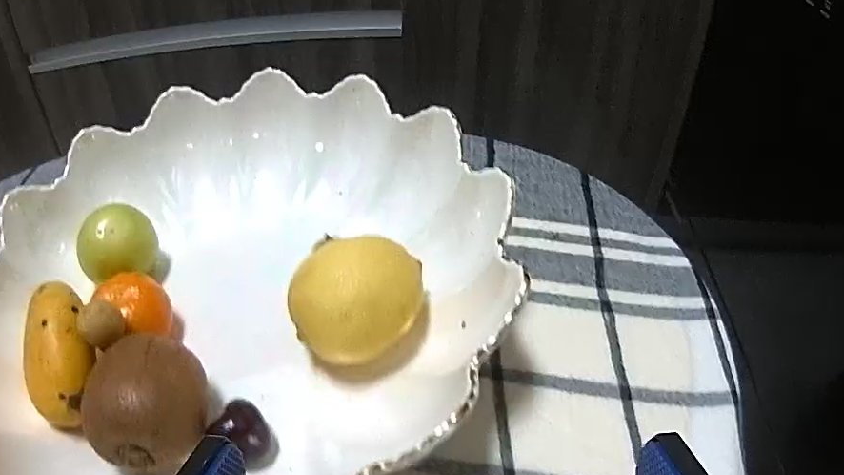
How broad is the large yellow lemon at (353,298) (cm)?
Around 6.0 cm across.
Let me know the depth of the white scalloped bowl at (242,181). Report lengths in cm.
I'd estimate 34.5 cm.
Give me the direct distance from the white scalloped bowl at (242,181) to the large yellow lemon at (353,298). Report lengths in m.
Around 0.151 m.
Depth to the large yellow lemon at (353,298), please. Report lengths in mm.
240 mm or so.
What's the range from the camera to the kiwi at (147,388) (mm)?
About 210 mm from the camera.
